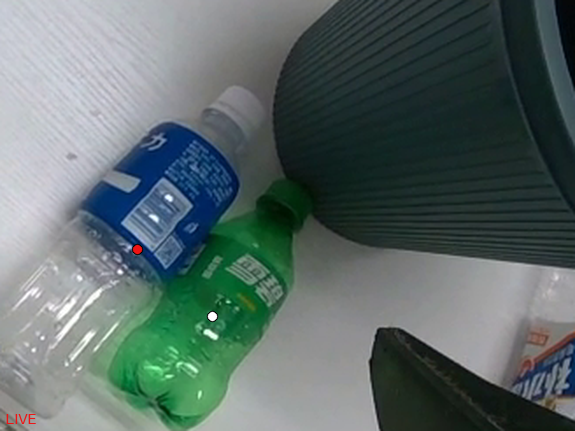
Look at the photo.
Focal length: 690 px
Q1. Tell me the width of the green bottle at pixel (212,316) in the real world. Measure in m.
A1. 0.053

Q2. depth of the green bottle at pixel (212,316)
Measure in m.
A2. 0.365

